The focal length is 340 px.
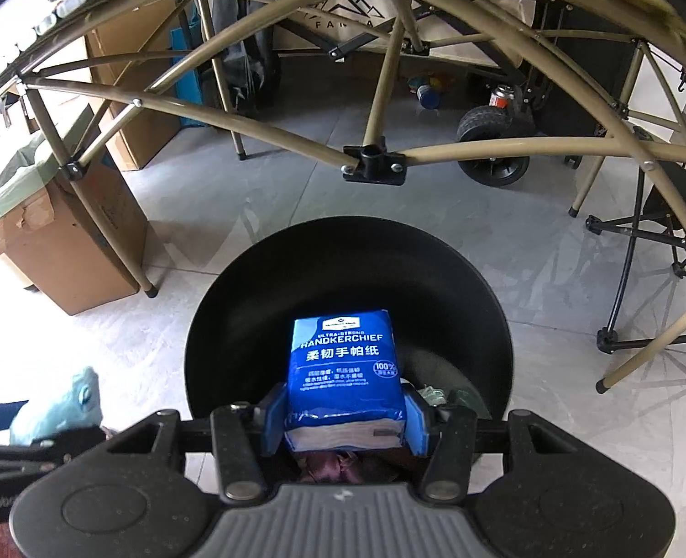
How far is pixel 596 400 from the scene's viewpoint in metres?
0.414

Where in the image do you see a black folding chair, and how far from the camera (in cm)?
(627,274), 44.6 cm

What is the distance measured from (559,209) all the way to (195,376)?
2.606 feet

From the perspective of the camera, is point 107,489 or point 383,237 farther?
point 383,237

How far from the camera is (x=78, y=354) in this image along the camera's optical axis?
0.505 metres

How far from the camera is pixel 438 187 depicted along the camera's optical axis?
70.6 cm

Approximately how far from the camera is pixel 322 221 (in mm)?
266

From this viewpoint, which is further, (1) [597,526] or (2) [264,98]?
(2) [264,98]

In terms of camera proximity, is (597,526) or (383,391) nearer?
(597,526)

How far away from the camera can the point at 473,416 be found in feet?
0.282

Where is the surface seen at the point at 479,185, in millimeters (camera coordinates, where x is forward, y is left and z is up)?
(709, -307, 217)

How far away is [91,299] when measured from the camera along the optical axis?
54.4 cm

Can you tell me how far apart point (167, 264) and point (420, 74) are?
3.231ft

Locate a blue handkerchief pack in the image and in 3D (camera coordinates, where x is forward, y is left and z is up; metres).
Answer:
(346, 369), at (0.139, -0.002, -0.038)

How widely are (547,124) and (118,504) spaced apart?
87.6 cm

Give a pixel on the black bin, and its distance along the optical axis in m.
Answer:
(262, 292), 0.280 m

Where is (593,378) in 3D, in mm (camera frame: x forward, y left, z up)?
(437, -421, -155)

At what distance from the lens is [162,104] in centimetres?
22.8

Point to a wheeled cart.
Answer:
(494, 141)

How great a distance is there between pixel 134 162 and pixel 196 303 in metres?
0.589

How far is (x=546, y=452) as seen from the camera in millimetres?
69
